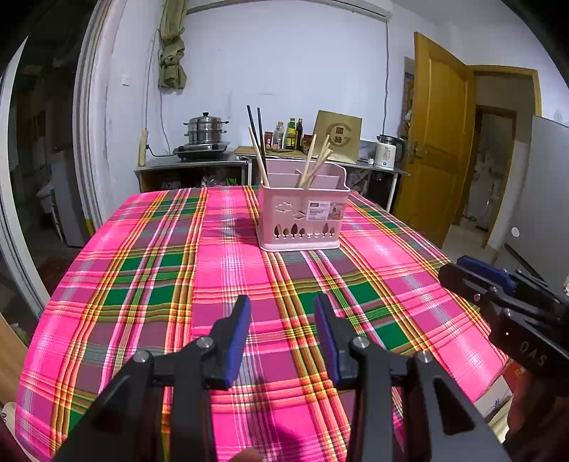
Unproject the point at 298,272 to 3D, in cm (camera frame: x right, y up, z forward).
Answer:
(2.6, -4.2, 32.2)

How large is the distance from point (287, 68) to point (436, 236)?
2040 mm

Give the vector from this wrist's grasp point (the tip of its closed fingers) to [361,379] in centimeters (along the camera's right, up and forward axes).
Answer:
(2.7, -1.0, -7.2)

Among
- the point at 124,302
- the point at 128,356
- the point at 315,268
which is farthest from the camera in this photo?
the point at 315,268

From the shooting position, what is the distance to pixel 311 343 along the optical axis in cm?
21.7

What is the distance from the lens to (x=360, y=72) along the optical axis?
1307 millimetres

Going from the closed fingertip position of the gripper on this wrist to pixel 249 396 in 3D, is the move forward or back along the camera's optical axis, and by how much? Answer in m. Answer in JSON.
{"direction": "forward", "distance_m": 0.029}

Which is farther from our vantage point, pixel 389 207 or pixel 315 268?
pixel 389 207

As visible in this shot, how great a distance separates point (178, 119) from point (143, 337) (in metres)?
1.76

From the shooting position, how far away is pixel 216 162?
1162 mm

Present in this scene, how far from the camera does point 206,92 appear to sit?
132.4 cm

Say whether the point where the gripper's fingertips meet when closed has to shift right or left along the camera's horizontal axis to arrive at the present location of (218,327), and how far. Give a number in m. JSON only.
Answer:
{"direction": "left", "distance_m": 0.028}

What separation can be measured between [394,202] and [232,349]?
5.758 feet

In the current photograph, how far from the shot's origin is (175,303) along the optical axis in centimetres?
24.5

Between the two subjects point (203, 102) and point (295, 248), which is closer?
point (295, 248)

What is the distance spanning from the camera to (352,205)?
60.8 centimetres

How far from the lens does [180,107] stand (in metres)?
1.35

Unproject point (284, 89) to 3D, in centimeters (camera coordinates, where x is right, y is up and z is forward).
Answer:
(2.3, 119.0, 138.1)

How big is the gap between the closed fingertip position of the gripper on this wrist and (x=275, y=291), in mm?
155

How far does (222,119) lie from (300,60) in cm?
78.8

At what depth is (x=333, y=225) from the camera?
0.37 m

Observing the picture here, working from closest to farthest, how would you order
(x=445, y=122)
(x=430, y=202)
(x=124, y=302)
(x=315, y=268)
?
(x=124, y=302), (x=315, y=268), (x=445, y=122), (x=430, y=202)

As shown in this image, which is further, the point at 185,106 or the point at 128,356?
the point at 185,106

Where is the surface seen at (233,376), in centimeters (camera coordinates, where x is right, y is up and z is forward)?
(-1.8, -4.9, 7.0)

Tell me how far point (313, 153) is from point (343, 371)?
1374mm

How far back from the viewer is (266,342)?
214 millimetres

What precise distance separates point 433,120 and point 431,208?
30.82 inches
